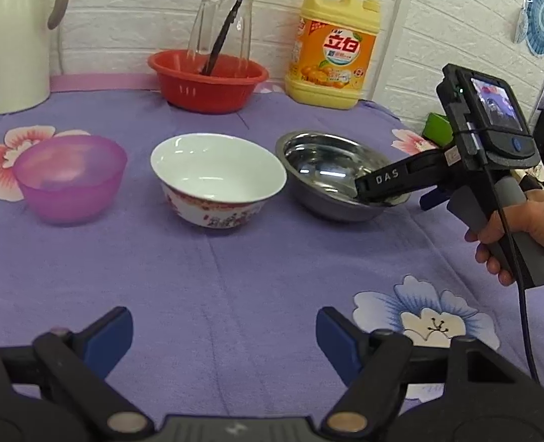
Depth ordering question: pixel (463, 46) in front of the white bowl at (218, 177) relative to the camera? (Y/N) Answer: N
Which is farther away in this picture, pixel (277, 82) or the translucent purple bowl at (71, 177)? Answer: Pixel (277, 82), it's more distant.
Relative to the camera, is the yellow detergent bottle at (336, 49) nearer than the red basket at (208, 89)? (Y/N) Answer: N
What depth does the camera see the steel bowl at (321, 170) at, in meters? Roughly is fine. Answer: It's roughly 0.41 m from the lens.
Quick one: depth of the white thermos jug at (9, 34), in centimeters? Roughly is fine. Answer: The white thermos jug at (9, 34) sits about 36 cm away.
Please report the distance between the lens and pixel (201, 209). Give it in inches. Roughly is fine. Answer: Roughly 11 in from the viewpoint.
